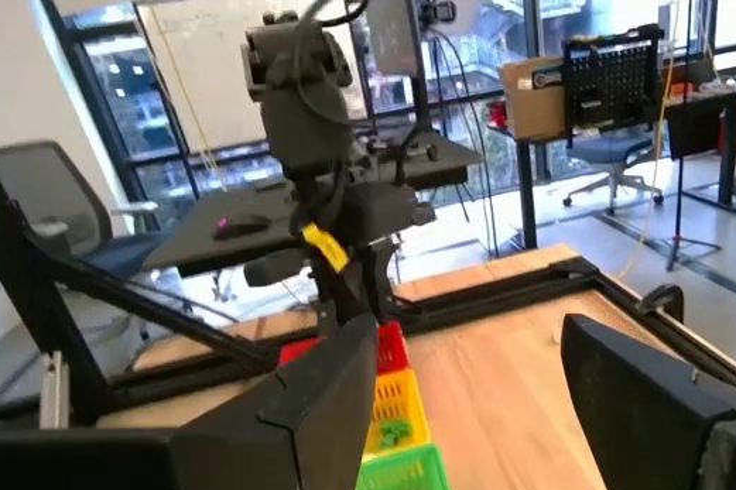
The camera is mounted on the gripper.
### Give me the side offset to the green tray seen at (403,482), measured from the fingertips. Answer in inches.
Left: 1.5 in.

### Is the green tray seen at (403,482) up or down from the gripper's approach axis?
Down.

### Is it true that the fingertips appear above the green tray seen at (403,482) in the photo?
Yes.

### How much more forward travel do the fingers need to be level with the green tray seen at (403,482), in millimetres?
Approx. 209 mm.

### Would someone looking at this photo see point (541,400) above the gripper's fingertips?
No.

